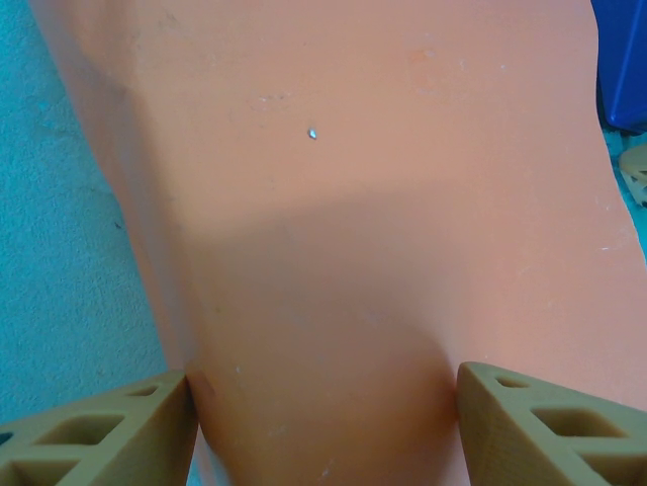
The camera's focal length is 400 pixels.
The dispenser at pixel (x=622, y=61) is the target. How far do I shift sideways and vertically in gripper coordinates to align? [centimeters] right: 20.8, then up: 6.5
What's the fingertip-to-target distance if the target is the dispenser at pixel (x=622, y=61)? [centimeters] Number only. 31.7
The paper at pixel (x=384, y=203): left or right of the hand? right
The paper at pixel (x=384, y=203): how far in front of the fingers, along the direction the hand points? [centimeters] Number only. 2.2
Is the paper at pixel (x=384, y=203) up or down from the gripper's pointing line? up
